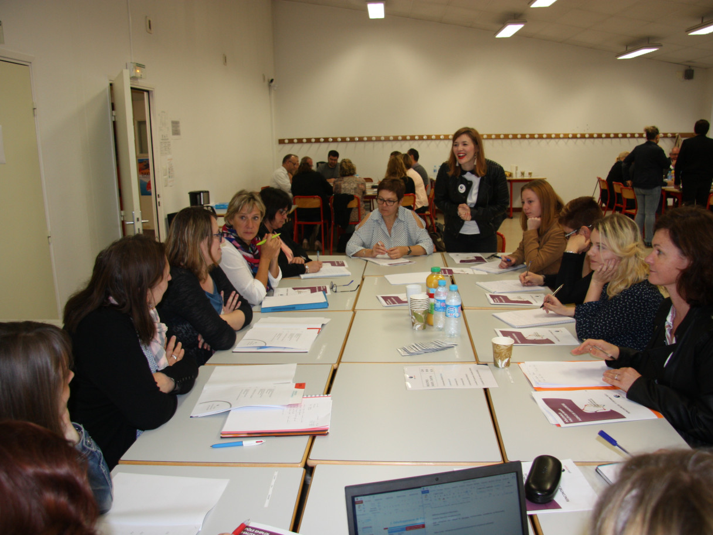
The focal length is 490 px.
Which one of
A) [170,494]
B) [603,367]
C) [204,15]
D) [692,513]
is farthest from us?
[204,15]

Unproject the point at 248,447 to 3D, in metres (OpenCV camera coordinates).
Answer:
(-0.31, 0.52, 1.43)

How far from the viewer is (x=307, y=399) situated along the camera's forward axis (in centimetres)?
167

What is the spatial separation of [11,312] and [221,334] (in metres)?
2.07

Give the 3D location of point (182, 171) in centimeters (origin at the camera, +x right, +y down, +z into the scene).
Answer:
(-201, -112, 573)

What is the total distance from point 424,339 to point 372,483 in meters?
1.39

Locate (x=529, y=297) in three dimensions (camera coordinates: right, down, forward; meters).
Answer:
(0.99, 0.17, 2.81)

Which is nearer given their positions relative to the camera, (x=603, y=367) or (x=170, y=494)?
(x=170, y=494)

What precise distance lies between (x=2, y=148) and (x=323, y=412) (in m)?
2.99

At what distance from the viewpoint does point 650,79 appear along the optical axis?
10.0 meters

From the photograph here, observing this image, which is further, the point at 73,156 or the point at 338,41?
the point at 338,41

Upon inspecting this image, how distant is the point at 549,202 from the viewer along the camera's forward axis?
3282 millimetres

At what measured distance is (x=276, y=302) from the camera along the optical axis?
2.79 meters

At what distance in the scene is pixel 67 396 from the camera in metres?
1.24

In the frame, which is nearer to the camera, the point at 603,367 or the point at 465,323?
the point at 603,367

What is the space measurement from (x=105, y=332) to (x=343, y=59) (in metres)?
9.41

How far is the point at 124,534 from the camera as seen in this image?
3.64 feet

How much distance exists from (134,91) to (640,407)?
16.5ft

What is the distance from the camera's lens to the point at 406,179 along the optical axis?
23.2 ft

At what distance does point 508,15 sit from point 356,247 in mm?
6541

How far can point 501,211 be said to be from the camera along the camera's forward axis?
12.9 ft

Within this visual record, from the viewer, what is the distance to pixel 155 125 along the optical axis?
16.4ft

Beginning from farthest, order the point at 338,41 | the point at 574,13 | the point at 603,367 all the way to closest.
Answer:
the point at 338,41 → the point at 574,13 → the point at 603,367
